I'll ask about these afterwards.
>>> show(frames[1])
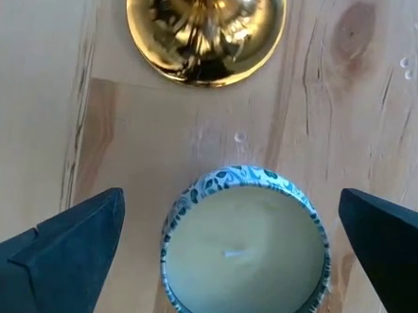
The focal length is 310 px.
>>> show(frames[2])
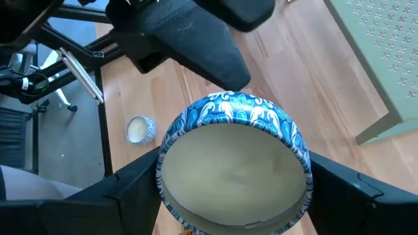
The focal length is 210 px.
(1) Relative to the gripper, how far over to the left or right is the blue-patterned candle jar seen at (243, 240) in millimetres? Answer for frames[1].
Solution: right: 2
